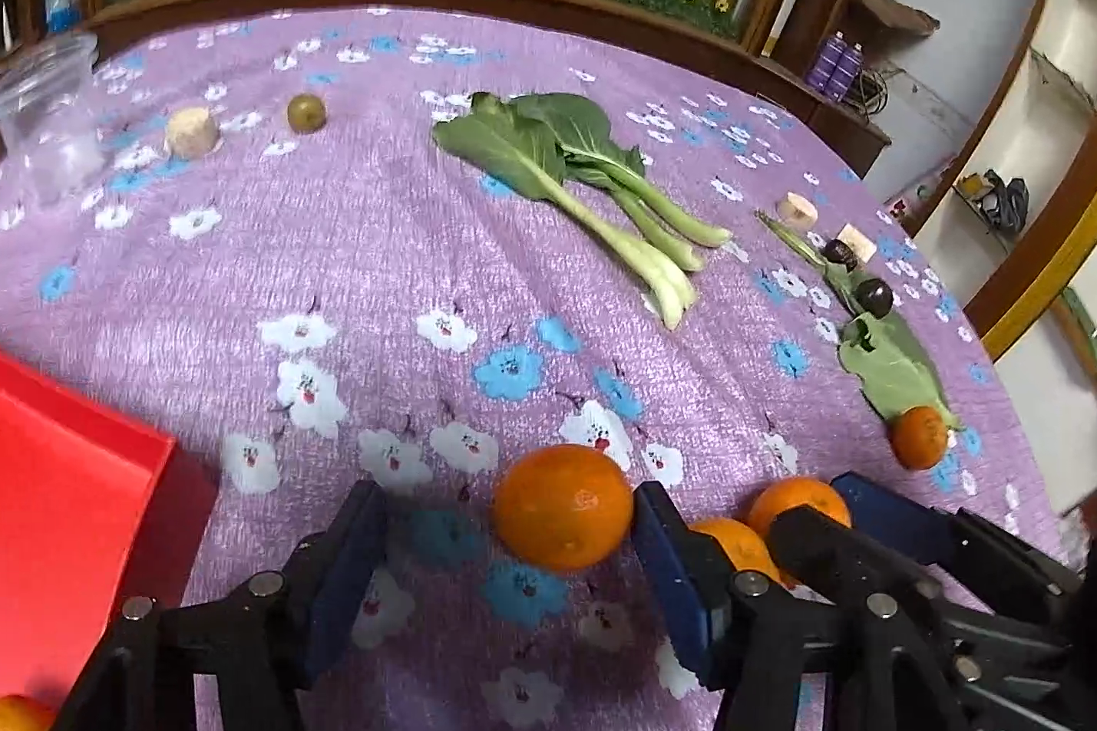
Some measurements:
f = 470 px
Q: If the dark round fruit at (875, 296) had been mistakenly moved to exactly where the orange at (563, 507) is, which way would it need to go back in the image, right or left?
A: right
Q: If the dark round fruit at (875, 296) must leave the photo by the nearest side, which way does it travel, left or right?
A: right
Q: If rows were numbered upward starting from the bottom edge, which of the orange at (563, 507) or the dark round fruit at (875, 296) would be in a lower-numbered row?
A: the orange
